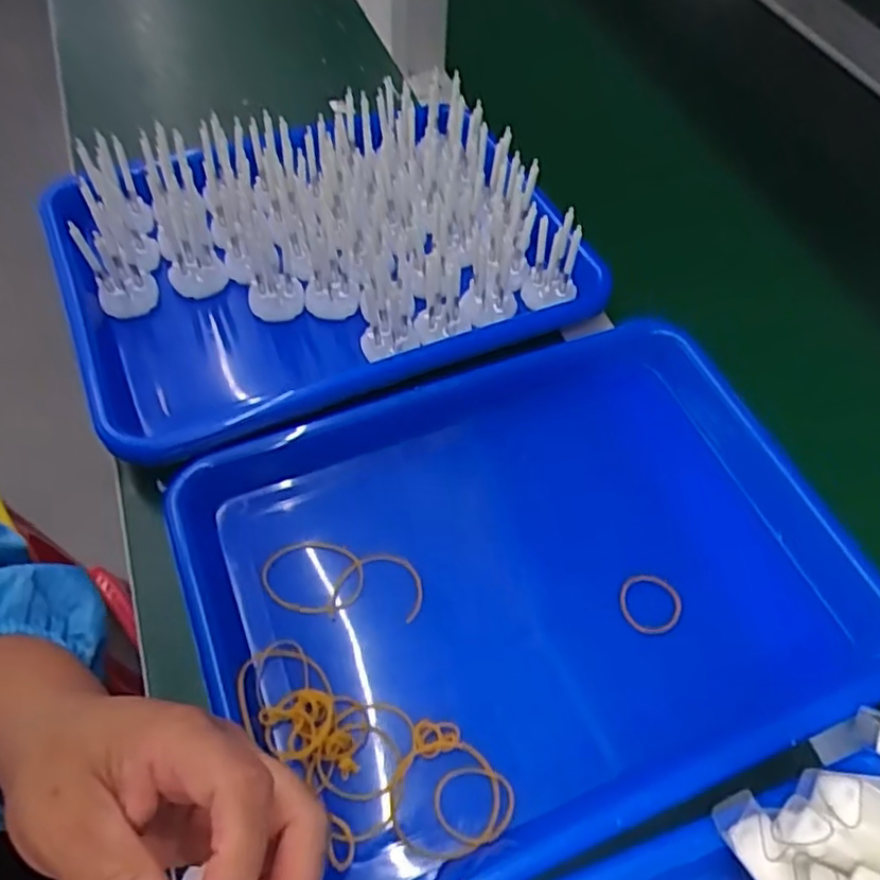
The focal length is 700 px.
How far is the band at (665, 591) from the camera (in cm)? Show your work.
Endpoints: (618, 605), (683, 605)
Real span ≈ 3.5 cm
Span in the image = 683 - 618 = 65 px
Distance = focal length × real span / span in the image = 700 × 3.5 / 65 = 37.7 cm
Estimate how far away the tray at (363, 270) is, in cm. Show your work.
Endpoints: (82, 385), (572, 212)
Real span ≈ 34.9 cm
Span in the image = √((572 - 82)² + (385 - 212)²) = 520 px
Distance = focal length × real span / span in the image = 700 × 34.9 / 520 = 47.0 cm
